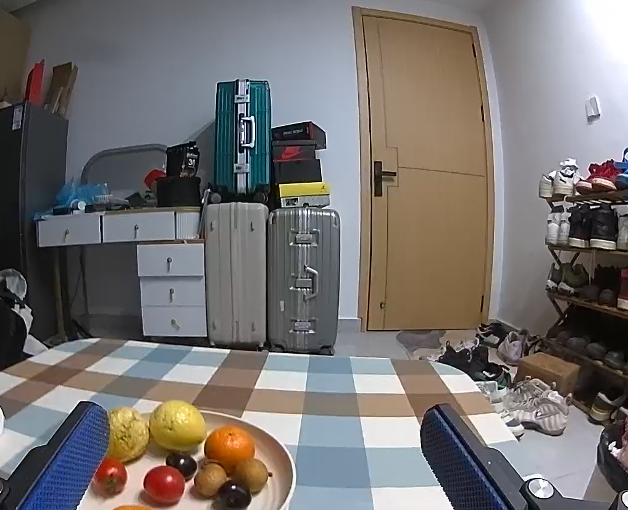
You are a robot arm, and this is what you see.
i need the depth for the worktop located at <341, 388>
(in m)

0.49 m

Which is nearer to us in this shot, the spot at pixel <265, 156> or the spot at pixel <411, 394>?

the spot at pixel <411, 394>

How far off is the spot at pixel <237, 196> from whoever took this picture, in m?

1.98 m

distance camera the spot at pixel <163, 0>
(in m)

2.25 m

